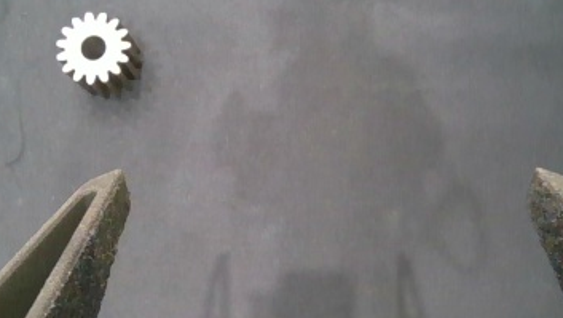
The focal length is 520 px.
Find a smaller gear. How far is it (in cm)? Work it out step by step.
Pixel: (101, 55)
Edge pixels: (72, 78), (125, 30)
Size in pixels = √((125 − 72)² + (78 − 30)²) = 72 px
Real size ≈ 4.0 cm
Depth = focal length × real size ÷ size in pixels = 520 × 4.0 ÷ 72 = 28.9 cm
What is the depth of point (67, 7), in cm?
32.0
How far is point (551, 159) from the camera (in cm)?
30.5
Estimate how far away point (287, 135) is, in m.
0.310
